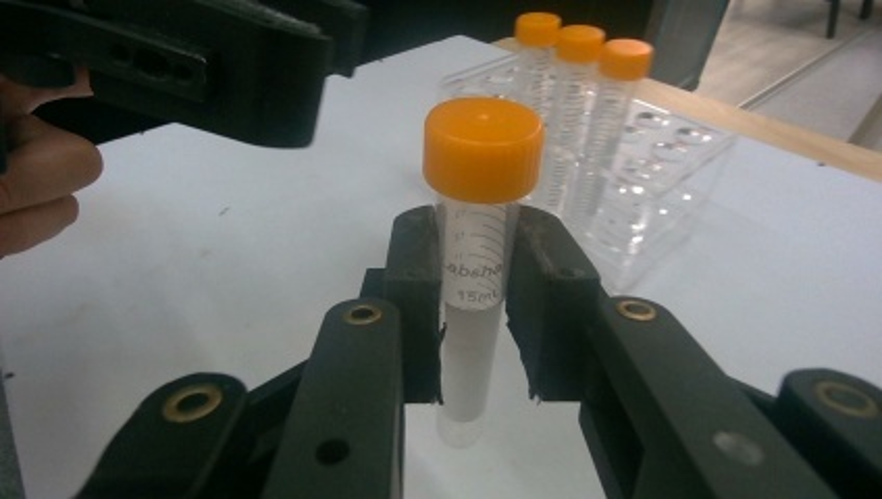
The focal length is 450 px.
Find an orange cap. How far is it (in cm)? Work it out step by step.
Location: (481, 150)
Opposite edges: (425, 150), (539, 150)
Size in pixels = 539 − 425 = 114 px
Physical size ≈ 1.8 cm
Distance from the camera = focal length × physical size / size in pixels = 450 × 1.8 / 114 = 7.1 cm
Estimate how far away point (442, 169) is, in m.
0.070
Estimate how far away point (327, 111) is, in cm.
41.4
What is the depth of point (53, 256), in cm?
27.3
